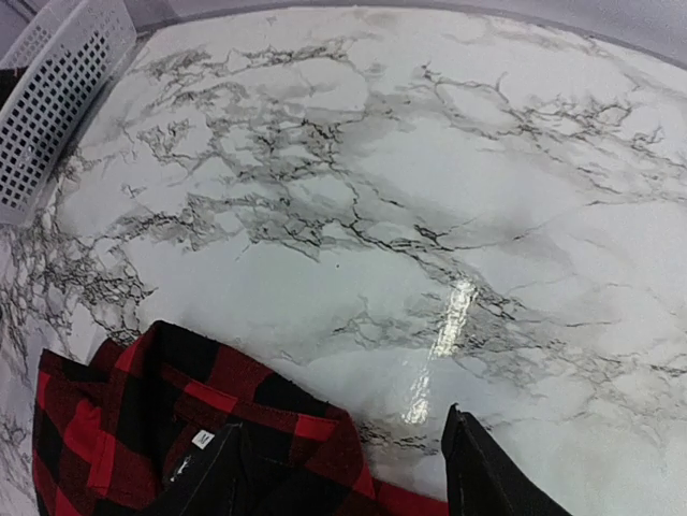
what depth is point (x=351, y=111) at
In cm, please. Approx. 23.2 cm.
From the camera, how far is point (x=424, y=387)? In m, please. Approx. 0.168 m.
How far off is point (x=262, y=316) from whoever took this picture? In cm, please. Approx. 20.5 cm.
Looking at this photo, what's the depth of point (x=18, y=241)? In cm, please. Approx. 32.9 cm.
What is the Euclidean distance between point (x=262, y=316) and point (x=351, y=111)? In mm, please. Approx. 142 mm.
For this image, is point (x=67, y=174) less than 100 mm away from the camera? No.
